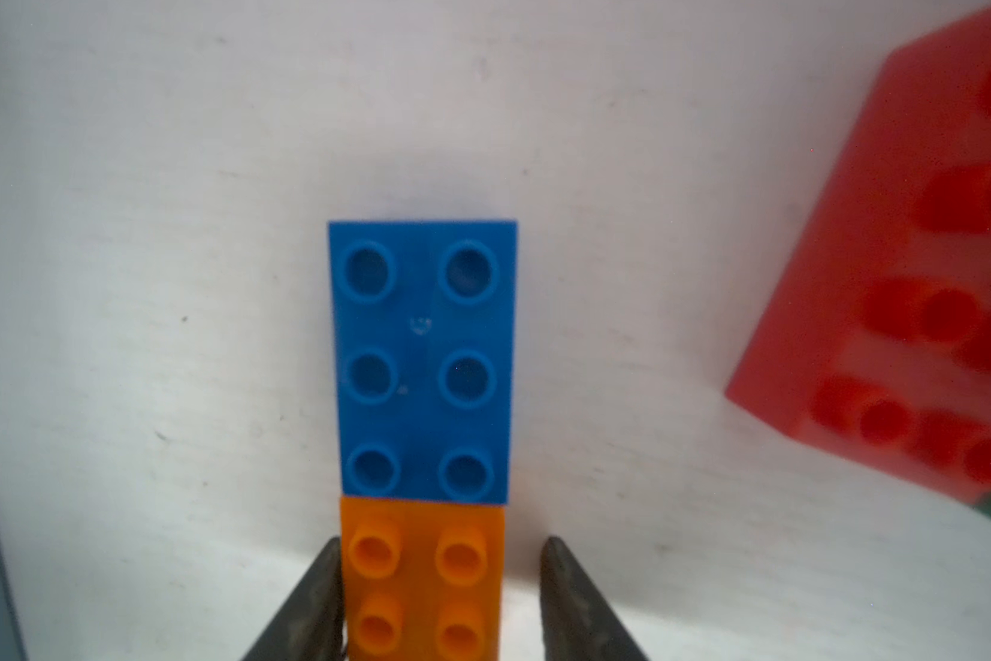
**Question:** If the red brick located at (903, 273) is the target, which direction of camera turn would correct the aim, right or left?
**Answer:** right

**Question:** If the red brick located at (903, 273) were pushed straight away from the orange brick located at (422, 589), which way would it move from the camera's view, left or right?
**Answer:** right

